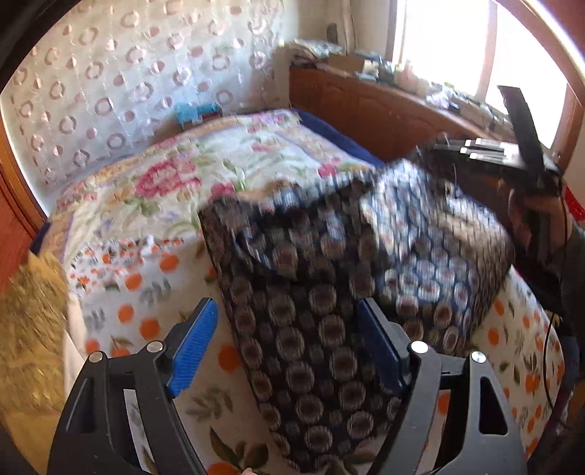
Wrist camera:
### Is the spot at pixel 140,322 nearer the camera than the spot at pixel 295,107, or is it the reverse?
the spot at pixel 140,322

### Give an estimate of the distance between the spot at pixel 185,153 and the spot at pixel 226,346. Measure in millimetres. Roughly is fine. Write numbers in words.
eight hundred ninety-eight millimetres

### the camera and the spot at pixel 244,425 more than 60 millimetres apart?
yes

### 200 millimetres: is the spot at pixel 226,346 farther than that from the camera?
no

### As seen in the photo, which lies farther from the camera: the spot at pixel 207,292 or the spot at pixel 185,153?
the spot at pixel 185,153

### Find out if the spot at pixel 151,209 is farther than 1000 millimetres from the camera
no

